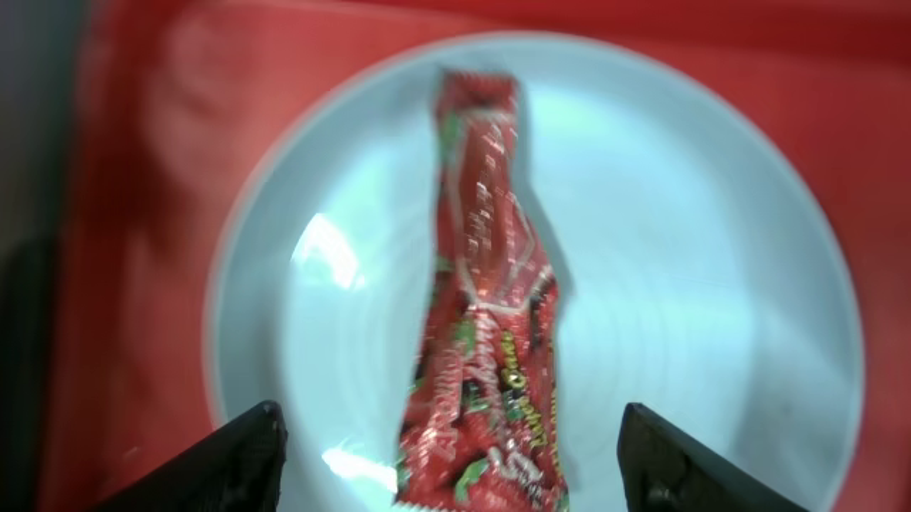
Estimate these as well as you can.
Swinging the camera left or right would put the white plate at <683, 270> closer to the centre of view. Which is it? Right.
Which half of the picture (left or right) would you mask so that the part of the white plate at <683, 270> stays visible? Left.
